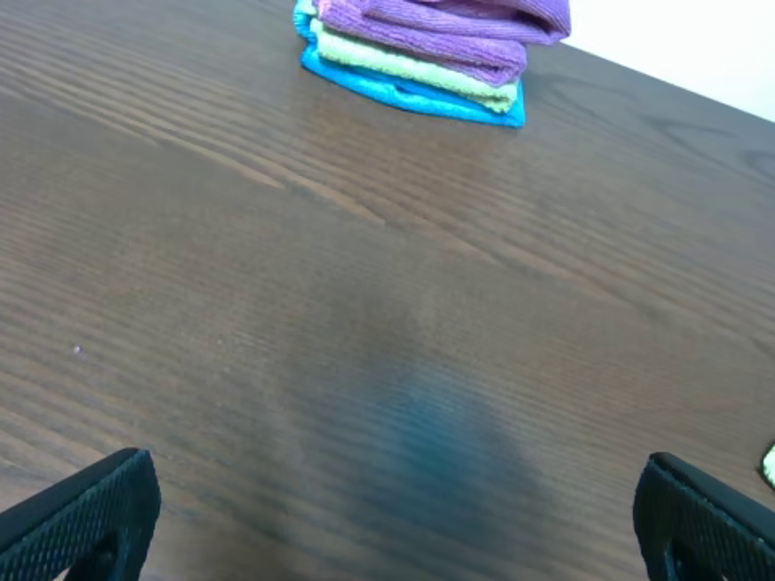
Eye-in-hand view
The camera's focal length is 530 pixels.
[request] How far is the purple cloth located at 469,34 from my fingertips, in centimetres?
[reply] About 33 centimetres.
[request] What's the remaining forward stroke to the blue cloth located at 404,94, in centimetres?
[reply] About 33 centimetres.
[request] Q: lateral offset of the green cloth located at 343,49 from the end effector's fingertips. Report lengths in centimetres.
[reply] Left by 3 centimetres.
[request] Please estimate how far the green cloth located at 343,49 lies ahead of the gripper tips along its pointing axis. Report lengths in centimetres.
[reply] About 32 centimetres.
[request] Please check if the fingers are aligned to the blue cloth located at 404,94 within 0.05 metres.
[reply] Yep.
